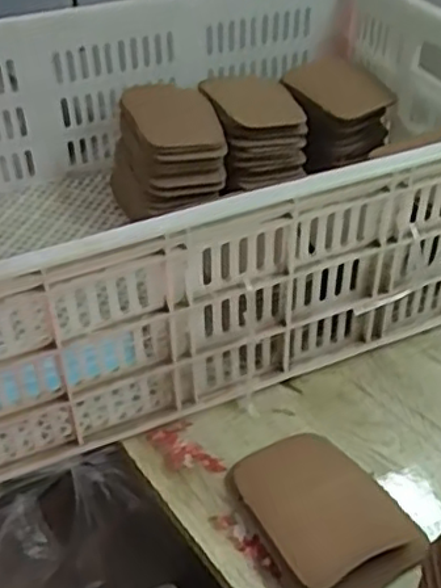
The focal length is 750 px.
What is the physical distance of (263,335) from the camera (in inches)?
22.96

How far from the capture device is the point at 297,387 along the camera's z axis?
620mm

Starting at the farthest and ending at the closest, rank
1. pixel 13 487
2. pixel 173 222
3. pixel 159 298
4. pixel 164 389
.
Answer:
pixel 13 487
pixel 164 389
pixel 159 298
pixel 173 222

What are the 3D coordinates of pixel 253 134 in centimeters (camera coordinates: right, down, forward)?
(3.6, -16.9, 79.7)

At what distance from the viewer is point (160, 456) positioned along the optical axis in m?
0.57

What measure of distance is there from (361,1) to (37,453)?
2.149 ft

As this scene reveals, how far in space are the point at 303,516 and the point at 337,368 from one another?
0.17 meters

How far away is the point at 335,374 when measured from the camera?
2.089 ft

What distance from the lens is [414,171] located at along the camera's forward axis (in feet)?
1.79

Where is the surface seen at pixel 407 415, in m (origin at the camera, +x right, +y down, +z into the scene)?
(0.152, 0.099, 0.602)

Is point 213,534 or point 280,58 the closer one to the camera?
point 213,534

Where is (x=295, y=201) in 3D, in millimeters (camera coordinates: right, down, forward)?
(52, -63, 513)

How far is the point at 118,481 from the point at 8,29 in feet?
1.70

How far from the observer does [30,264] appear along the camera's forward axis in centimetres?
43.8

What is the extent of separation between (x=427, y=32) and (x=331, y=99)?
0.406ft

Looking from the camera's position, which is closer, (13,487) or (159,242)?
(159,242)

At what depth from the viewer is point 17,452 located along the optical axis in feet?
1.83

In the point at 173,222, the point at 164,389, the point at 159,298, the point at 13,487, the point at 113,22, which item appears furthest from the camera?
the point at 13,487

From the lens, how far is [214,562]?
49.3 centimetres

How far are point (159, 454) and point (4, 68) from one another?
461 mm

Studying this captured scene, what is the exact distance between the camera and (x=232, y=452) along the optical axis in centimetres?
57.0

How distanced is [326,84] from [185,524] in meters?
0.56

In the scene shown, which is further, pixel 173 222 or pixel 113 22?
pixel 113 22
